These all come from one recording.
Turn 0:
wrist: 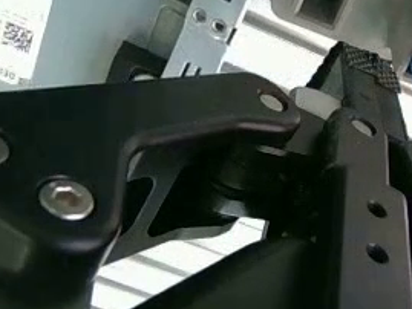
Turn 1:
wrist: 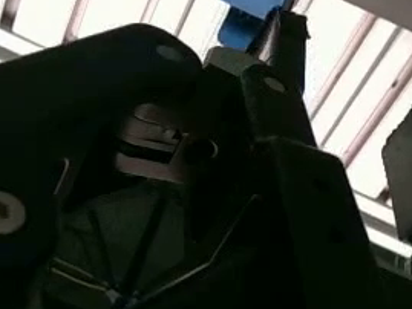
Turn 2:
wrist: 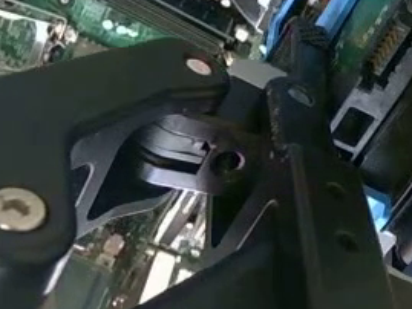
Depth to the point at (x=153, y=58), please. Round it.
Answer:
~11 cm.
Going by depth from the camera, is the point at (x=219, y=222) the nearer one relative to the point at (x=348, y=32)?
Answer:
Yes.
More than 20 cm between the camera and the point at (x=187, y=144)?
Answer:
No.
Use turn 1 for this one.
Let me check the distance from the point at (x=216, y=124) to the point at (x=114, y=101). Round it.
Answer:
~2 cm.
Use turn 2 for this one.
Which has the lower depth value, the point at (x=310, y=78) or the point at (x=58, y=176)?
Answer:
The point at (x=58, y=176).
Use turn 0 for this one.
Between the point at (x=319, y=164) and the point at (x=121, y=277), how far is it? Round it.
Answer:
~44 cm.
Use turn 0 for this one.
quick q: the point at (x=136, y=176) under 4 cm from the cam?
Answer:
No.
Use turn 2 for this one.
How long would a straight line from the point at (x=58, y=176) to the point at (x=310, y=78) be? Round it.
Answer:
~7 cm.
